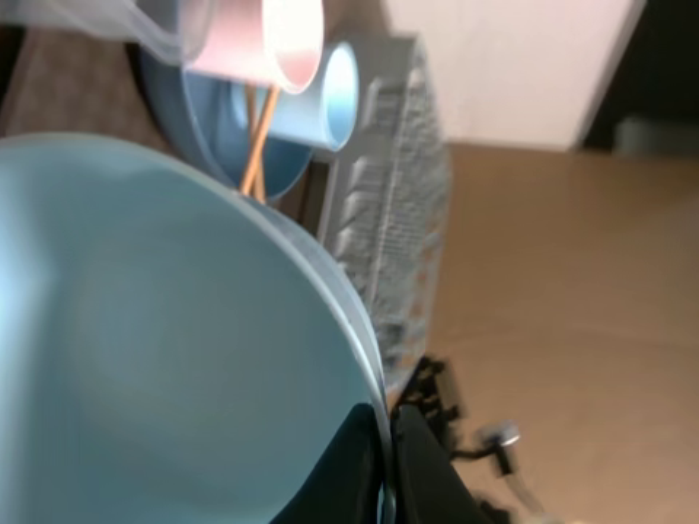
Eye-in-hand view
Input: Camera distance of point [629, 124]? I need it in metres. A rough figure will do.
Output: 0.97 metres or so.
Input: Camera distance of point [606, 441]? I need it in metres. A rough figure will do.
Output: 1.00 metres or so.
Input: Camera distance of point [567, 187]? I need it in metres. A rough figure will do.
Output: 1.07 metres or so.
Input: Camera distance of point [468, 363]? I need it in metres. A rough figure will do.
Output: 1.08 metres or so.
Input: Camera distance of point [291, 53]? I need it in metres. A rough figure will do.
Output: 0.31 metres or so.
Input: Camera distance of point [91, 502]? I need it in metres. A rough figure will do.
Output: 0.13 metres or so.
